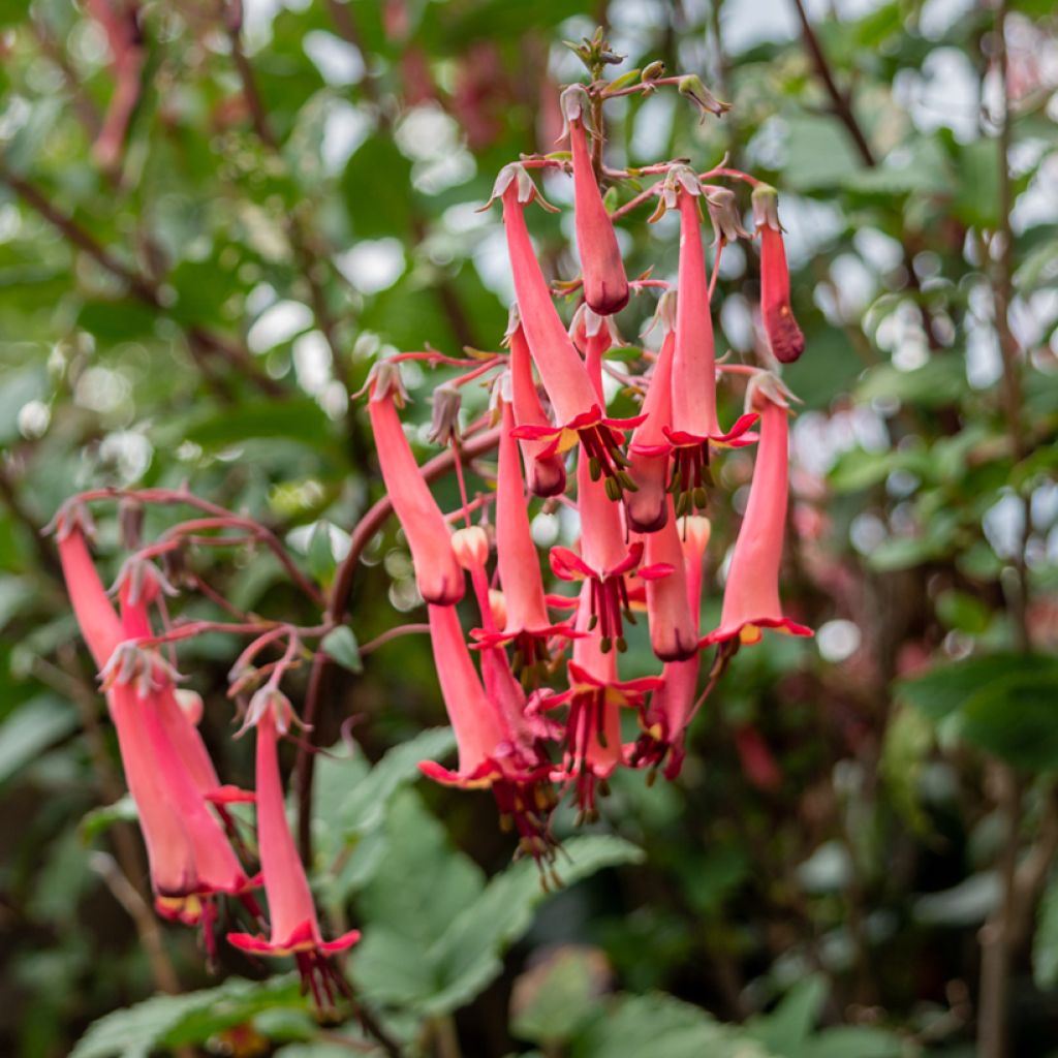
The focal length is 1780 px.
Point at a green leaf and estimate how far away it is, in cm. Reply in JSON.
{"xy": [510, 918], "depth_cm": 32.2}
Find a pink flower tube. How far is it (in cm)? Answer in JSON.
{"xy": [694, 360], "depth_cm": 23.3}
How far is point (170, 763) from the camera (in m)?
0.26
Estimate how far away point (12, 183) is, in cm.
41.8
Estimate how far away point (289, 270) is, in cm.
40.8
